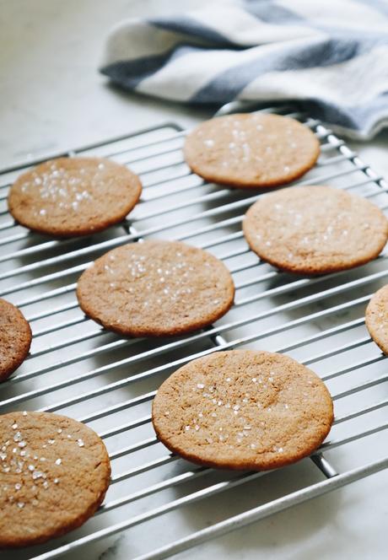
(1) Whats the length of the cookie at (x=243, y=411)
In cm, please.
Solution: close to 7.4cm
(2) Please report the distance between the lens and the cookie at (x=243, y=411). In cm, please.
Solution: The cookie at (x=243, y=411) sits about 50.8cm away.
